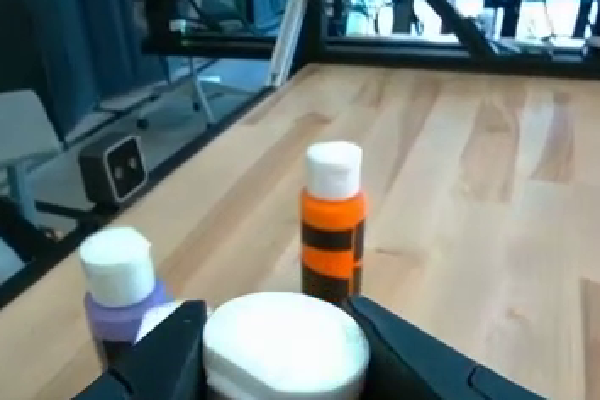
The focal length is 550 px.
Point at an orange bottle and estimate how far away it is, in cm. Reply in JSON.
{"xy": [333, 197], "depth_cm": 27.2}
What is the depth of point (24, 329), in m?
0.327
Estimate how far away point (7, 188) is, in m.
1.011
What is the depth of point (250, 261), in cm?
37.0
